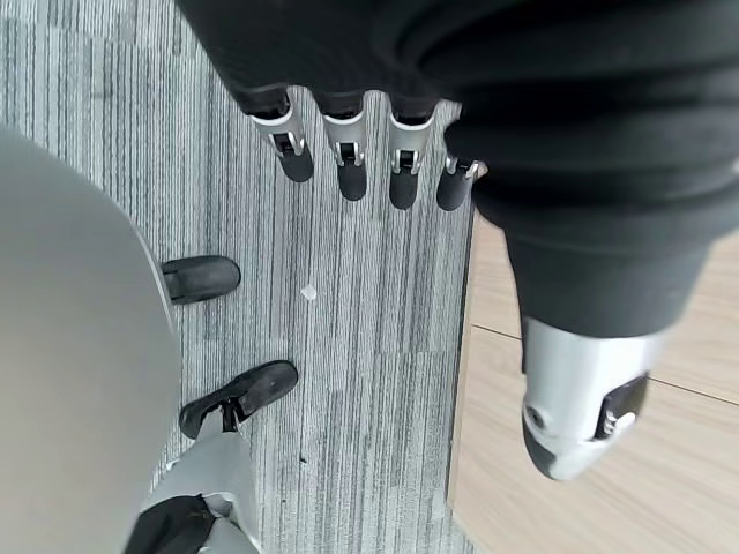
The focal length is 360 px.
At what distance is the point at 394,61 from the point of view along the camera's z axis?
6.1 cm

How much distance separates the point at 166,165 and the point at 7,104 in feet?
0.623

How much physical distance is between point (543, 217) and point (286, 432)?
65.1cm

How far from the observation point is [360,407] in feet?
2.199

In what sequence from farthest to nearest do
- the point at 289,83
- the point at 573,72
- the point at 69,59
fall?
the point at 69,59
the point at 289,83
the point at 573,72

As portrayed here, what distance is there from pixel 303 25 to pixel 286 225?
549 millimetres

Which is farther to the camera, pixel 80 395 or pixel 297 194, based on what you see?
pixel 297 194

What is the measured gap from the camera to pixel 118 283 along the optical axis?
4.61 inches

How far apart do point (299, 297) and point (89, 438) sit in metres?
0.508

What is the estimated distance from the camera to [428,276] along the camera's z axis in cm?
69.1

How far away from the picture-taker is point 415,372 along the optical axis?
0.702 m

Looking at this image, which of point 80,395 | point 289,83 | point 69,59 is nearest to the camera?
point 289,83

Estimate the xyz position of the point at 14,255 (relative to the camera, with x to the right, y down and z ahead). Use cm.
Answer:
(-9.0, -1.0, 8.9)

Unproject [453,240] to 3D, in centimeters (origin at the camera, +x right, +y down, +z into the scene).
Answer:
(14.8, -10.8, 70.2)

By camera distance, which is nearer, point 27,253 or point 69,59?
point 27,253

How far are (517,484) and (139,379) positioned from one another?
0.622 metres

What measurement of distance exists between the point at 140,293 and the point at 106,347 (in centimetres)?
2.2

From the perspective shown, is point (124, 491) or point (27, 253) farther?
point (124, 491)

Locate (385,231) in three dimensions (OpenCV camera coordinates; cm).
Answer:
(1.4, -11.7, 65.1)

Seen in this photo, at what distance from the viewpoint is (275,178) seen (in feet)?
1.883

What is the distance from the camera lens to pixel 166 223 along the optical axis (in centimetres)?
52.7

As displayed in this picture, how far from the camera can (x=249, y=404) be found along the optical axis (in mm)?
569

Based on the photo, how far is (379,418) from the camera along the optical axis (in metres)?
0.686
